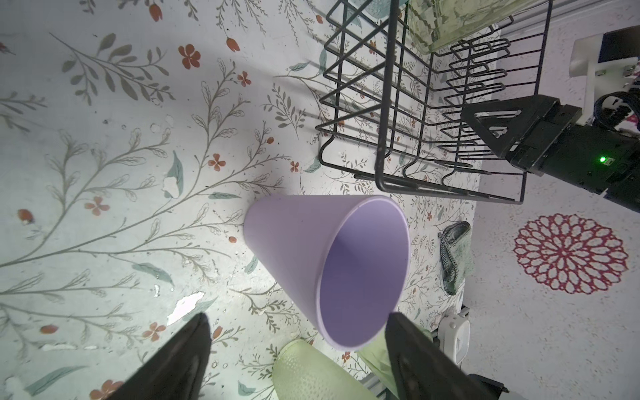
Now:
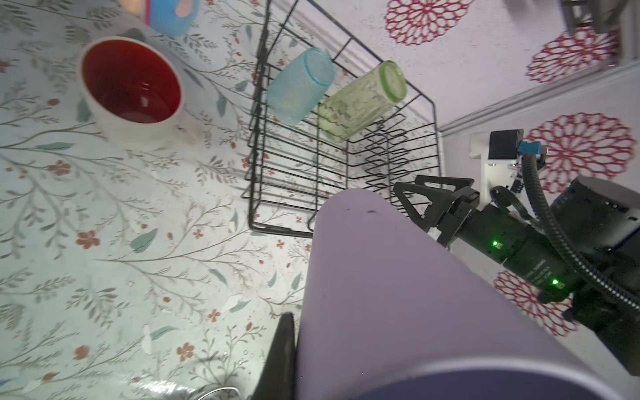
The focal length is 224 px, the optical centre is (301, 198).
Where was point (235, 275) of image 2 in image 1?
[186, 267]
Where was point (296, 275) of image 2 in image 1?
hidden
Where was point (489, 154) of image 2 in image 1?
moved
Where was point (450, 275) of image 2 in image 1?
moved
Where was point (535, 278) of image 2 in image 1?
moved
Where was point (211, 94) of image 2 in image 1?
out of view
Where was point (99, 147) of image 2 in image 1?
out of view
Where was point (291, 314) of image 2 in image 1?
moved
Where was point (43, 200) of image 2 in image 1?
out of view
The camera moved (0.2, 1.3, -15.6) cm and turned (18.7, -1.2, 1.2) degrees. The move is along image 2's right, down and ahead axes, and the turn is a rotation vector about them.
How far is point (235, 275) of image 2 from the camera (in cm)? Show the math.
Match in image 1: (186, 267)
Lens distortion: small
With the camera's turn undone = (186, 267) rotated by (-18.7, 1.2, -1.2) degrees = (175, 361)
Parallax in y = 361 − 275 = 86 px
Pixels from centre = 361 − 198 = 163 px
Depth = (focal length × move down − pixels from centre × move ahead) / parallax = (224 × 1.3 − 163 × (-15.6)) / 86 = (291.2 − (-2542.8)) / 86 = 2834 / 86 = 33.0 cm
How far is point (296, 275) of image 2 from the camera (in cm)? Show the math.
Match in image 1: hidden, so can't triangulate
Estimated depth ≈ 38.0 cm
